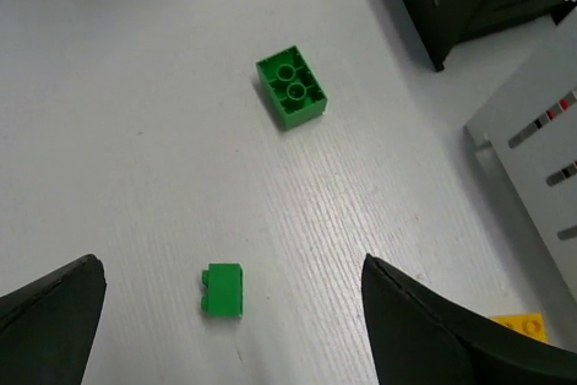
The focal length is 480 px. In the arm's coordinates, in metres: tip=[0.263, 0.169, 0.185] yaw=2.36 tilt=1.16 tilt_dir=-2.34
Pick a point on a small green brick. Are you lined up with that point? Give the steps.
Small green brick: pixel (222, 289)
Spot straight below the gripper: (249, 311)
Error right in the image ≈ -0.016 m
Error up in the image ≈ 0.010 m
Image right, in the arm's axes = (cos(yaw), sin(yaw)) = (cos(2.36), sin(2.36)) = (-0.710, 0.704)
Image up, in the arm's axes = (-sin(yaw), cos(yaw)) = (-0.704, -0.710)
Move = error right · image right + error up · image up = -0.016 · (-0.710, 0.704) + 0.010 · (-0.704, -0.710) = (0.004, -0.018) m
New position = tip + move = (0.263, 0.169) + (0.004, -0.018) = (0.267, 0.151) m
Length of the move = √(0.004² + (-0.018)²) = 0.018 m
Lined up (within 0.02 m)? 0.018 < 0.02, so yes
